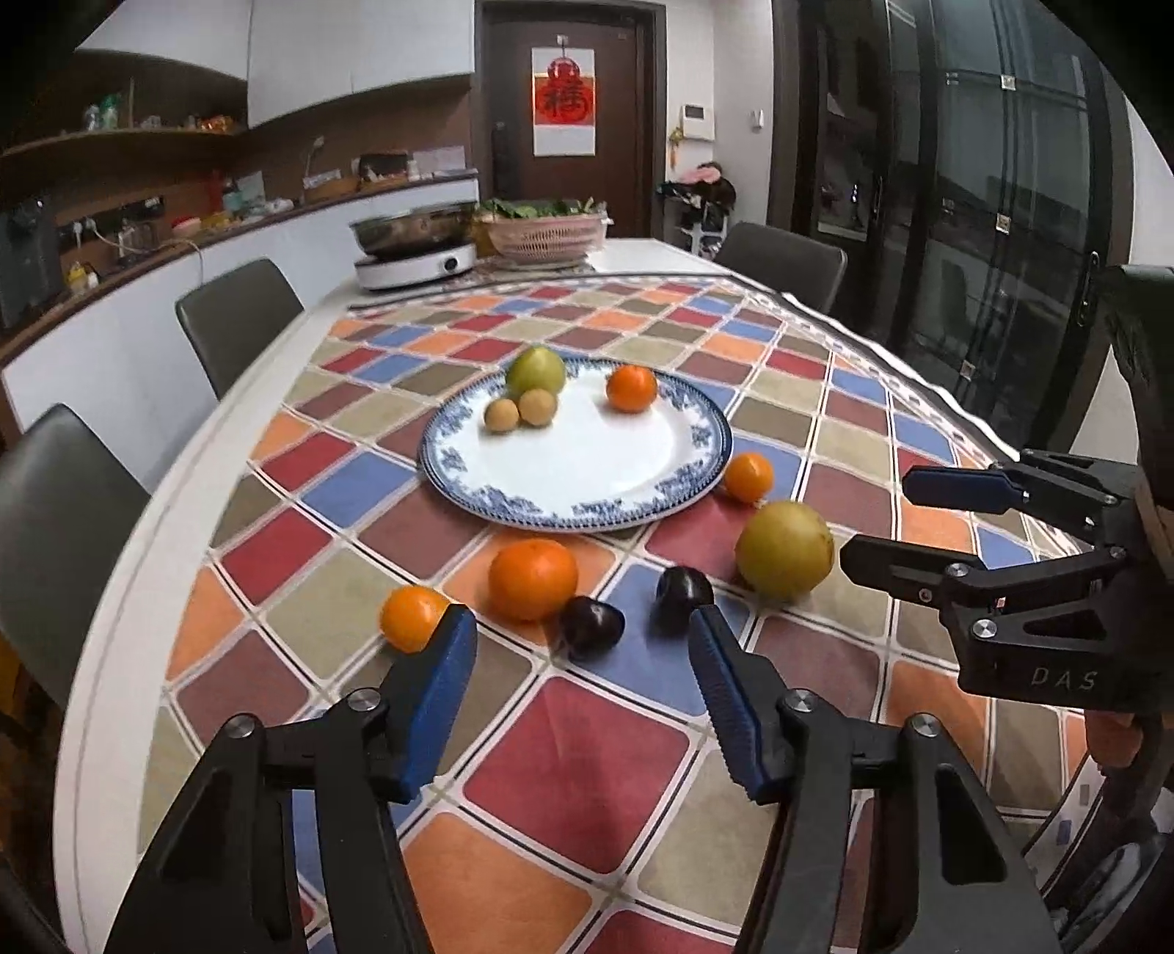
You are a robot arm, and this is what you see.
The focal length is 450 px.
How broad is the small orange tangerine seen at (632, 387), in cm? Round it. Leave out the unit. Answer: 4
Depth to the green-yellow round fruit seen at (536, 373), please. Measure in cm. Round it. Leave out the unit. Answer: 33
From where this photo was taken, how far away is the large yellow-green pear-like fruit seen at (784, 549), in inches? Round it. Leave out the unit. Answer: 8
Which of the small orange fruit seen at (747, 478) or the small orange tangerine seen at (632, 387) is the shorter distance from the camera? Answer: small orange fruit
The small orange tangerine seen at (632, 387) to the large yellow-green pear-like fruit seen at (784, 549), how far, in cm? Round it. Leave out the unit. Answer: 19
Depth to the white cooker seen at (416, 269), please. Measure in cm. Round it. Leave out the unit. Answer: 70
